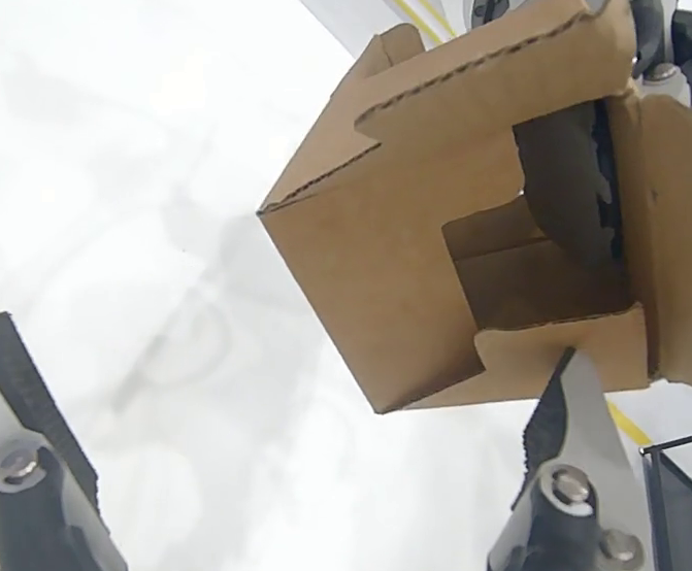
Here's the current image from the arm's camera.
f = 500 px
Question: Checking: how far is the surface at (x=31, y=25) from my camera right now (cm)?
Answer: 32.6 cm

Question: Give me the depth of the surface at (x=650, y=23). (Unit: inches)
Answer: 6.2 in

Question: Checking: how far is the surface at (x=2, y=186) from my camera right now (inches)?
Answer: 10.3 in

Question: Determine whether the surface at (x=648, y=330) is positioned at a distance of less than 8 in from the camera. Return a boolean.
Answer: true

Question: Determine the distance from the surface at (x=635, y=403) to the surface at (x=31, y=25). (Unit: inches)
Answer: 100.6 in

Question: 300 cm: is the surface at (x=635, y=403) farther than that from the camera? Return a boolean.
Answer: false

